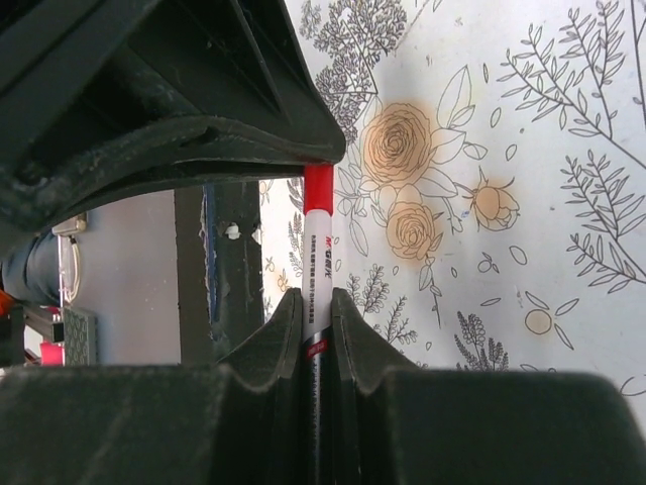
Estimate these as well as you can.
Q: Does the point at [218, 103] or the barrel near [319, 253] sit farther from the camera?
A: the barrel near [319, 253]
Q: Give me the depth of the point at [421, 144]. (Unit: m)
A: 0.178 meters
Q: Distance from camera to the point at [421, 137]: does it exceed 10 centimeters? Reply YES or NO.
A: YES
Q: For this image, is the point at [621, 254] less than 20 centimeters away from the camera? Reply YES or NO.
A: YES
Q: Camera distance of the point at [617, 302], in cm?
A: 12.9 centimeters
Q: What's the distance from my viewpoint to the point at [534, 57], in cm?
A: 14.4 centimeters
